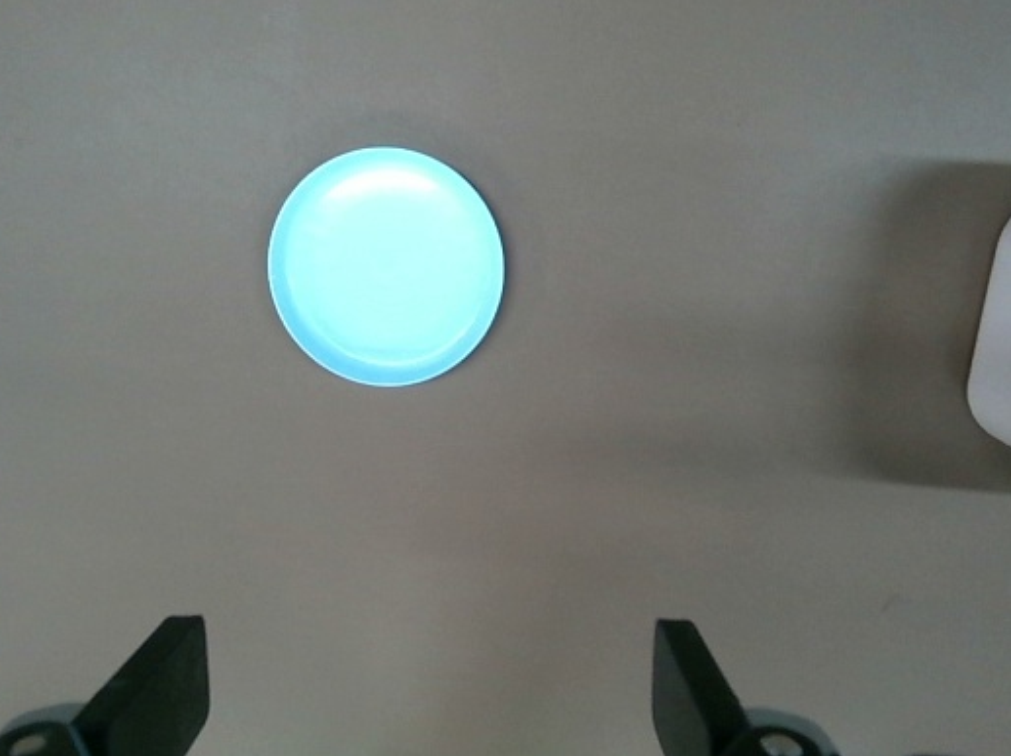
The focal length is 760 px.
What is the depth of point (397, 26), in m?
0.567
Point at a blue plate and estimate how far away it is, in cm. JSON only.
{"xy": [388, 262], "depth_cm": 59.9}
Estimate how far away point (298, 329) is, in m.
0.606
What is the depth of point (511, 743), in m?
0.689
